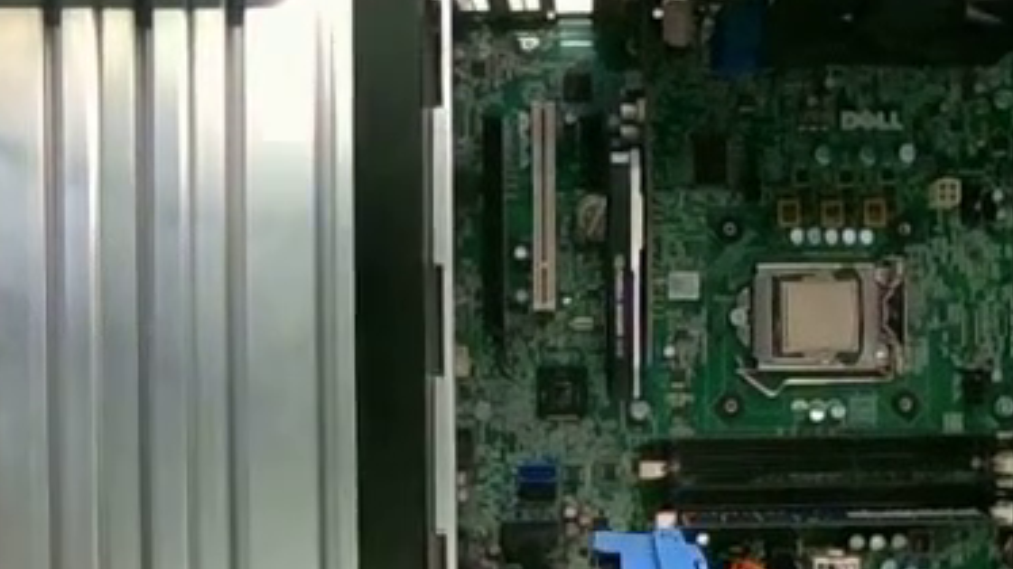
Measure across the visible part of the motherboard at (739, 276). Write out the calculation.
True span ≈ 20.2 cm
Edges: (739, 71), (739, 554)
Span in the image = 554 - 71 = 483 px
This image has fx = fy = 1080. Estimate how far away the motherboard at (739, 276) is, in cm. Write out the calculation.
Distance from the camera = focal length × true span / span in the image = 1080 × 20.2 / 483 = 45.2 cm
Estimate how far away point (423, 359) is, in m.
0.299
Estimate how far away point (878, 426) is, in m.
0.455
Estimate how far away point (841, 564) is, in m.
0.433
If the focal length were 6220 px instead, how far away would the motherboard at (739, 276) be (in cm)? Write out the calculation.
Distance from the camera = focal length × true span / span in the image = 6220 × 20.2 / 483 = 260.1 cm
